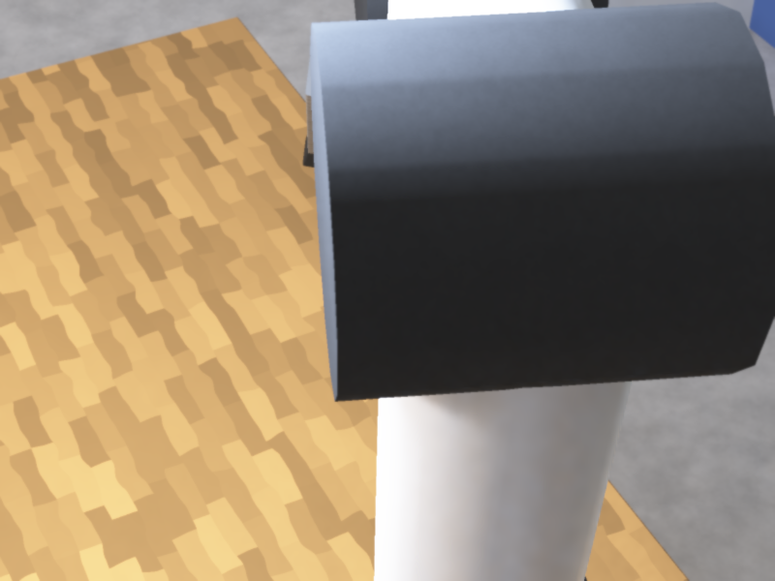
(1) How far away does pixel (x=318, y=80) sit from the point where this was shot? Report lengths in cm.
Solution: 40.9 cm
(2) I want the one farther from the camera, pixel (x=302, y=61) or pixel (x=515, y=362).
Solution: pixel (x=302, y=61)
(3) What depth does the camera see pixel (x=573, y=103) at? Report lengths in cm.
Solution: 39.4 cm
(4) what is distance of pixel (x=369, y=167) to the camera
Report lengths in cm.
Solution: 38.5 cm
(5) Which is nearer to the camera, would you say: pixel (x=18, y=53) or pixel (x=757, y=197)?
Solution: pixel (x=757, y=197)
